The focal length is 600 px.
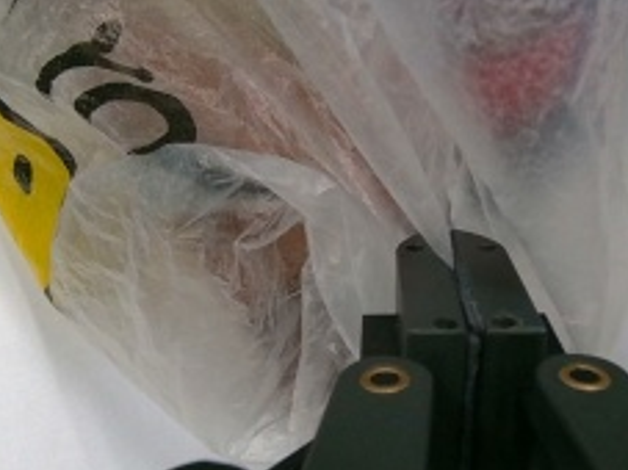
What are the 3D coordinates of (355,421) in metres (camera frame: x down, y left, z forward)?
(0.020, -0.005, 0.064)

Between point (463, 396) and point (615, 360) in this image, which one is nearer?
point (463, 396)

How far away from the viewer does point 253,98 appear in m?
0.14

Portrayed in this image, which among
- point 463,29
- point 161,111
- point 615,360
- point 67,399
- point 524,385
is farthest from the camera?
point 67,399

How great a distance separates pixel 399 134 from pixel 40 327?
0.435 ft

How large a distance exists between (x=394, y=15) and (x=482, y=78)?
2.0cm

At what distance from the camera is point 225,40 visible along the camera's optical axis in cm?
14.5

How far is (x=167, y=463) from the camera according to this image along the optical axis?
0.16 m

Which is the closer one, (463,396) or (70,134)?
(463,396)

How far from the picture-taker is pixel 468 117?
0.11 m

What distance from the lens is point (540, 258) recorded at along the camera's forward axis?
5.25 inches

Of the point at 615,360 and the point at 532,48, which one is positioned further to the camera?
the point at 615,360

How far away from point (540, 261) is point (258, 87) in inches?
2.97

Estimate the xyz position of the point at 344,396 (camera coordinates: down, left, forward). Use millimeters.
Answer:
(18, -4, 69)

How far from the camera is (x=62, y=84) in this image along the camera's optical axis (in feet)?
0.47

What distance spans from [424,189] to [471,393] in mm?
50

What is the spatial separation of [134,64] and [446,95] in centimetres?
7.2

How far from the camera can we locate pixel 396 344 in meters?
0.09

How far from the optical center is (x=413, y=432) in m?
0.06

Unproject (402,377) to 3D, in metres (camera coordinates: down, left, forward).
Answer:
(0.017, -0.011, 0.071)

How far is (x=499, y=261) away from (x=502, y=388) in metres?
0.03

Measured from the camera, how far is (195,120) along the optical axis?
0.13 m

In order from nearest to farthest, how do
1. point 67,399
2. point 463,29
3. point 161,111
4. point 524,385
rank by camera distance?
point 524,385
point 463,29
point 161,111
point 67,399
